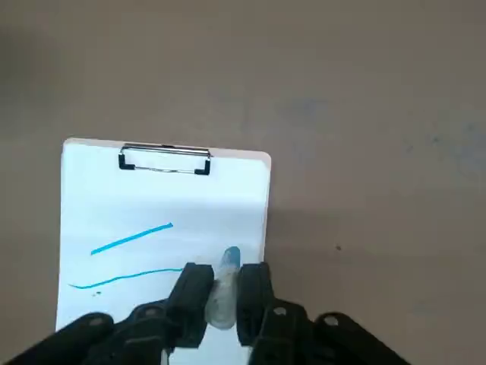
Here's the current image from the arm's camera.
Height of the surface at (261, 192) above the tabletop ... 0.0cm
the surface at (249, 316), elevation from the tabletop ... 21.3cm
